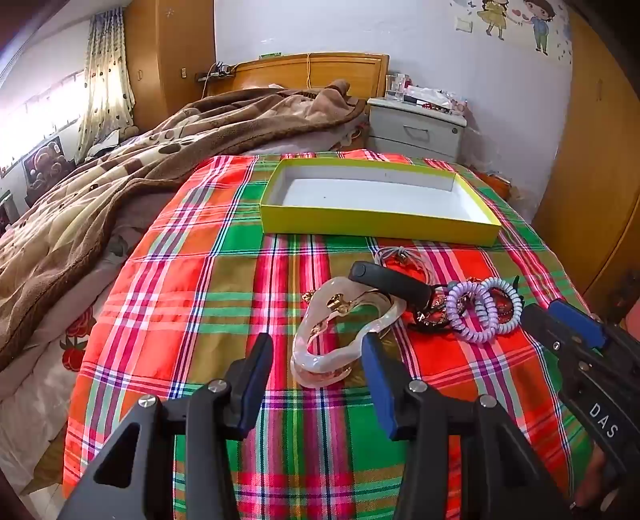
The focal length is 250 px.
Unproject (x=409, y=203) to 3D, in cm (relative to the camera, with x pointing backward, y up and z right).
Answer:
(-30.7, 9.8, 12.6)

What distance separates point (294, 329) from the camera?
0.587 feet

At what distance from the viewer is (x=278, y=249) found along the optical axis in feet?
0.790

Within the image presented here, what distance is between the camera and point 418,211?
29.2 cm

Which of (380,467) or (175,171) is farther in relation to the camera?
(175,171)

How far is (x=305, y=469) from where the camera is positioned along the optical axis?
0.354 ft

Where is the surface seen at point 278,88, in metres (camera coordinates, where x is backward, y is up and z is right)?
(-1.206, 1.177, -0.241)

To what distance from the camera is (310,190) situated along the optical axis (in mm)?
323

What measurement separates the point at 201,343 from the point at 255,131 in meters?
0.618

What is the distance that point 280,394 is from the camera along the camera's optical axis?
0.142 meters

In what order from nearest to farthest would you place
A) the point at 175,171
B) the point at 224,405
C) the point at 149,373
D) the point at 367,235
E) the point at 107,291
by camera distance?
1. the point at 224,405
2. the point at 149,373
3. the point at 367,235
4. the point at 107,291
5. the point at 175,171

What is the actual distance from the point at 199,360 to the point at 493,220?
1.117 ft

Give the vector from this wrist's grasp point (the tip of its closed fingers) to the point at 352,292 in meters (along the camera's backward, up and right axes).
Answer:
(-0.032, 0.024, 0.024)

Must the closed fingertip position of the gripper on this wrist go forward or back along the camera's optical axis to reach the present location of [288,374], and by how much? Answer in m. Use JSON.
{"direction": "forward", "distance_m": 0.022}

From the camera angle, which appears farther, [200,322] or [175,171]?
[175,171]

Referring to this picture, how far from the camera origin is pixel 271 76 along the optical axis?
1225mm

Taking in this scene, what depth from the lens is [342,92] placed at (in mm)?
827

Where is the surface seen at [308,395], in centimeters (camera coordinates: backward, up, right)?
(-14.2, -7.6, -0.5)

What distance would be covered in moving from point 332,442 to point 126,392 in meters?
0.152

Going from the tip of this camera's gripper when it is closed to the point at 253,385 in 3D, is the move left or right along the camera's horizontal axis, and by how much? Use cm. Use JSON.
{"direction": "left", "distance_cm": 2.2}

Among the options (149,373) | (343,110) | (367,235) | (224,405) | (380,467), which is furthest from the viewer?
(343,110)

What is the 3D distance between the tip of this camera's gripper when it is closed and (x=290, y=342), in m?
0.046

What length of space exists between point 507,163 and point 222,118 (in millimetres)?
1484

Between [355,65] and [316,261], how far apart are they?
54.38 inches

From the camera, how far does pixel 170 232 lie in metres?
0.265

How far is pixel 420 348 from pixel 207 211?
0.290 meters

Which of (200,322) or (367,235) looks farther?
(367,235)
